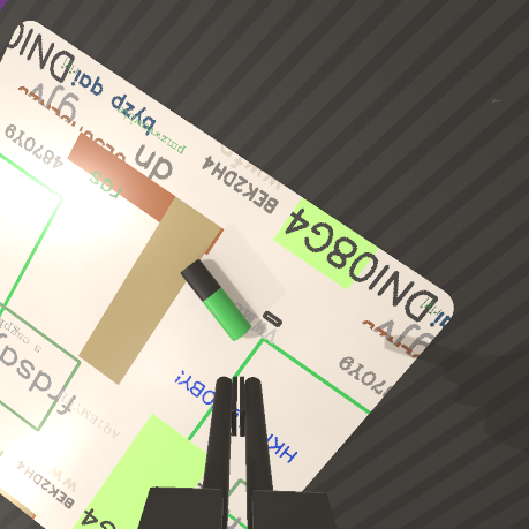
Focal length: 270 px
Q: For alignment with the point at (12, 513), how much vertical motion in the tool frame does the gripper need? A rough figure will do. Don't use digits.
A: Down: twenty-three centimetres.
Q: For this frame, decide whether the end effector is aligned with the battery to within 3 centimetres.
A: Yes.
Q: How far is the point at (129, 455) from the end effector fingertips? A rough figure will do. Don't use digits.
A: Twenty-one centimetres.
